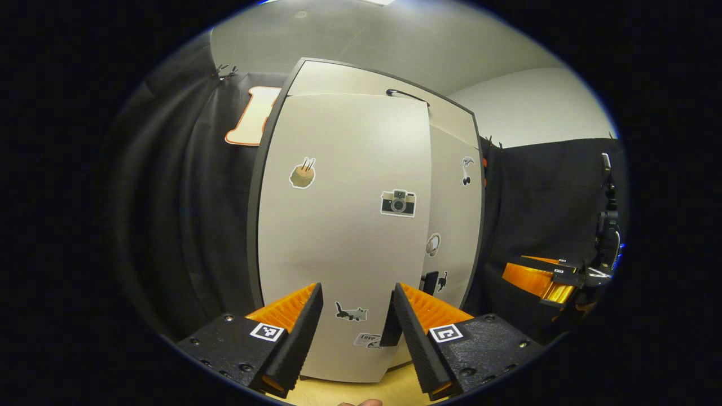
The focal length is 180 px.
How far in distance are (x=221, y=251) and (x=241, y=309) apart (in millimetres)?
296

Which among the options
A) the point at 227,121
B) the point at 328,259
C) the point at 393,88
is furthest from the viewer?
the point at 227,121

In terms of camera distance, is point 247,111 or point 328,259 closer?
point 328,259

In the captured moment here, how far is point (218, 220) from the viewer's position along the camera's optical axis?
1.485ft

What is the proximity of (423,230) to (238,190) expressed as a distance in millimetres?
538

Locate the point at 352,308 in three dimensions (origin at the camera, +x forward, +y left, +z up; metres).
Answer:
(0.225, 0.013, -0.174)

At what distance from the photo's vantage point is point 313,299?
0.377ft

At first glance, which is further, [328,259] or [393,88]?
[393,88]

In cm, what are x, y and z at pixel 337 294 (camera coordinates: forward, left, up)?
(22.5, 3.4, -14.5)

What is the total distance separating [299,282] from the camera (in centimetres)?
22.2

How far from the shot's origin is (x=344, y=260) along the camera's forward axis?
0.228 meters

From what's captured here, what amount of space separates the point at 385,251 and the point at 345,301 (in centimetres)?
10.5

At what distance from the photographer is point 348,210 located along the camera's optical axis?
0.764 feet

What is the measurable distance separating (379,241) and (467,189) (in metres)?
0.283

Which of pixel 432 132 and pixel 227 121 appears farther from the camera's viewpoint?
pixel 227 121

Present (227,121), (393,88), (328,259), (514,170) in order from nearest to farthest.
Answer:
(328,259)
(393,88)
(227,121)
(514,170)

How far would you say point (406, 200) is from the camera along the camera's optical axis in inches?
9.32

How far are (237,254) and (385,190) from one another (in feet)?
1.805

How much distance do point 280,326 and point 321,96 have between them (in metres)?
0.334

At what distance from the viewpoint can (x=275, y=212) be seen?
0.227m

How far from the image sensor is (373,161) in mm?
239

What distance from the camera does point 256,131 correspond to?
0.470 meters

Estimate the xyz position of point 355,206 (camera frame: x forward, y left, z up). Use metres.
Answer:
(0.234, 0.009, -0.002)
